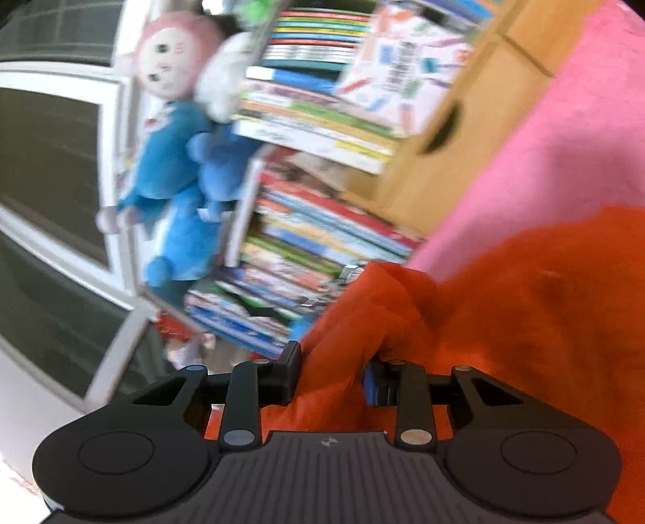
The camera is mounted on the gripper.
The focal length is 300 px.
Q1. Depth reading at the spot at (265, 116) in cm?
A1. 34.1 cm

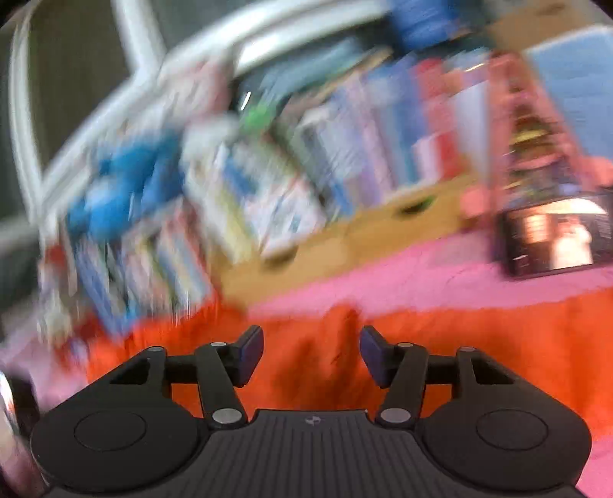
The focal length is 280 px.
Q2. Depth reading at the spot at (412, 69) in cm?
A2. 38.5 cm

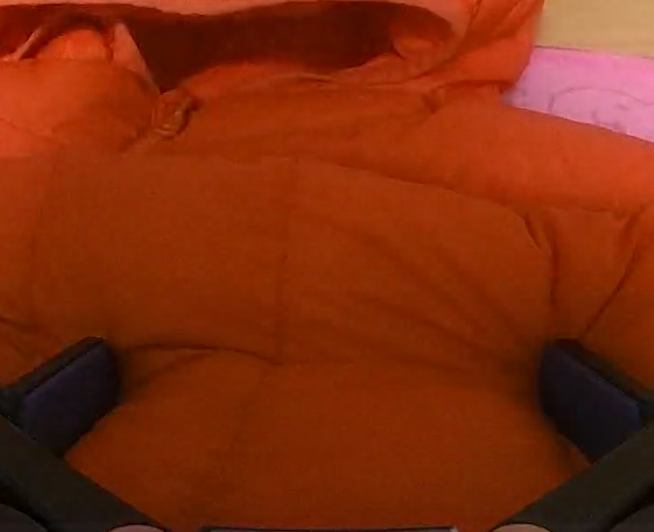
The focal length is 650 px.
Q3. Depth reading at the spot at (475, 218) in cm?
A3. 14.7 cm

